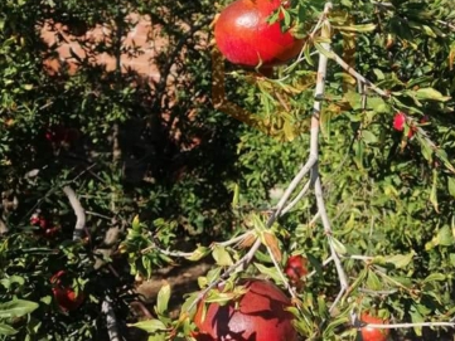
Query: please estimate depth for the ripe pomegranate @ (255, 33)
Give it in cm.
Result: Measured from the camera, the ripe pomegranate @ (255, 33) is 106.6 cm away.
